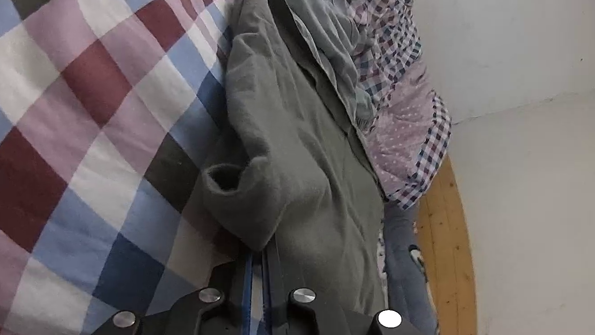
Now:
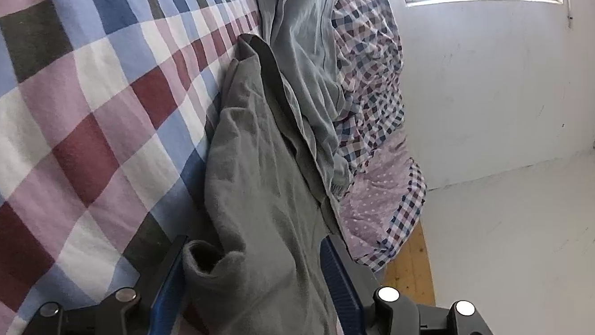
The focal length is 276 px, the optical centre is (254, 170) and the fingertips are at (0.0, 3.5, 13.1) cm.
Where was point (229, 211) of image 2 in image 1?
[253, 117]
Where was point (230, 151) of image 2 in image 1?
[247, 67]
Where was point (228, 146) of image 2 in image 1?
[245, 63]
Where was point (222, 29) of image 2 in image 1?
out of view
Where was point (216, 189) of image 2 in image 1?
[238, 100]
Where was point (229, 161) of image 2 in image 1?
[248, 74]
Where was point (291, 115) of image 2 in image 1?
[306, 46]
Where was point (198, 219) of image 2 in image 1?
[220, 140]
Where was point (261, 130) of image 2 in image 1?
[276, 55]
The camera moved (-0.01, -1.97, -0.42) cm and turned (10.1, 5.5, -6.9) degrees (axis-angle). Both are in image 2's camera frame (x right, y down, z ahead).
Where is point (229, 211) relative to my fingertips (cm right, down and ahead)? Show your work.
Same point in image 1: (253, 117)
Lens distortion: small
Corrected for the turn = (253, 117) rotated by (-10.1, -5.5, 6.9) degrees = (230, 165)
Shift in y = 165 - 211 = -46 px
Pixels from centre = 165 - 170 = -5 px
Depth = (focal length · move down - pixels from centre · move ahead) / shift = (276 · (-1.97) - (-5) · (-0.42)) / (-46) = (-543.72 - 2.1) / (-46) = -545.82 / (-46) = 11.9 cm
Right of the camera = (x - centre x) · depth / focal length = (229 - 254) · 11.9 / 276 = -1.1 cm
Down from the camera = (y - centre y) · depth / focal length = (211 - 170) · 11.9 / 276 = 1.8 cm
From the fingertips = (right, down, depth) - fingertips = (-1.1, 1.8, 11.9) - (0.0, 3.5, 13.1) = (-1.1, -1.7, -1.2) cm
Between the fingers? no
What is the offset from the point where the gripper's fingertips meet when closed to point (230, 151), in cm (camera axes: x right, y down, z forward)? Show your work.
Same point in image 1: (247, 67)
Lens distortion: too large to triangulate
Estimated depth ≈ 15.8 cm
Right of the camera = (x - centre x) · depth / focal length = (230 - 254) · 15.8 / 276 = -1.4 cm
Down from the camera = (y - centre y) · depth / focal length = (151 - 170) · 15.8 / 276 = -1.1 cm
From the fingertips = (right, down, depth) - fingertips = (-1.4, -1.1, 15.8) - (0.0, 3.5, 13.1) = (-1.4, -4.6, 2.7) cm
Between the fingers? no
